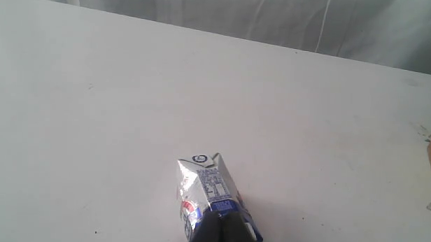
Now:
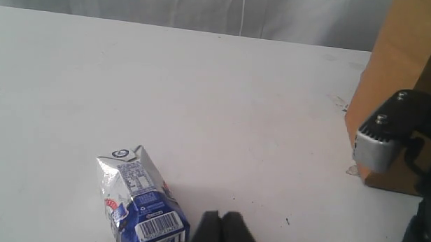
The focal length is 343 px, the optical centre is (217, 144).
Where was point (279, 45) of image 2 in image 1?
[358, 66]
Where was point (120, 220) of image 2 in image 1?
[196, 223]
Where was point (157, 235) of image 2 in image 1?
out of view
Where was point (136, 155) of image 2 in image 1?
[213, 162]
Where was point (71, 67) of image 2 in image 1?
[155, 71]
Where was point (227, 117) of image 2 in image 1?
[300, 134]
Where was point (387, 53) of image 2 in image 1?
out of view
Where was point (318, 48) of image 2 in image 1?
[400, 72]
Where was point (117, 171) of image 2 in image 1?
[196, 175]
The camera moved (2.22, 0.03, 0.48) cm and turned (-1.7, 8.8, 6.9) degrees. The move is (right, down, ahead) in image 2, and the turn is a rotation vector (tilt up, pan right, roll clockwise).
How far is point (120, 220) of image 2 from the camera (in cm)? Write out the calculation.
Same point in image 1: (196, 223)
Lens distortion: small
Without the rotation = (196, 223) rotated by (1.7, -8.8, -6.9) degrees = (152, 219)
Disparity in x = 152 - 120 = 32 px
Pixels from centre = 152 - 217 = -65 px
Depth = (focal length · move right - pixels from centre · move ahead) / disparity = (343 · 2.22 - (-65) · 0.48) / 32 = (761.46 - (-31.2)) / 32 = 792.66 / 32 = 24.8 cm
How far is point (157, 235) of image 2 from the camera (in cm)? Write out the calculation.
Same point in image 1: out of view, so can't triangulate
Depth ≈ 24.1 cm
